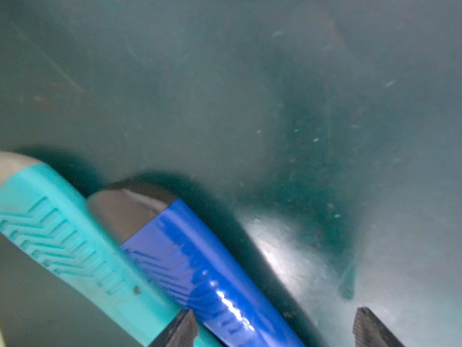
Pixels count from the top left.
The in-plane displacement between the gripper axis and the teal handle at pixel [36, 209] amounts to 0.09 m to the left and 0.05 m up.
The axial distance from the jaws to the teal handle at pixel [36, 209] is 0.01 m.
